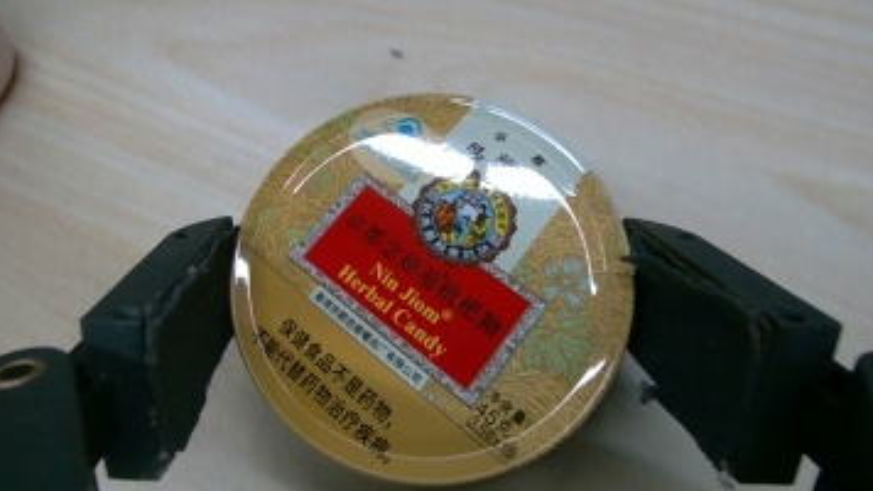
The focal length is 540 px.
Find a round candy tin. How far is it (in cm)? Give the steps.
Position in the image: (432, 286)
Endpoints: (234, 289), (631, 289)
Span in pixels = 631 − 234 = 397 px
Actual span ≈ 5.9 cm
Distance = focal length × actual span ÷ span in pixels = 540 × 5.9 ÷ 397 = 8.0 cm
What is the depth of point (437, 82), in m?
0.136
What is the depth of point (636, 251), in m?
0.081
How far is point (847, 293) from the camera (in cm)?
10.7
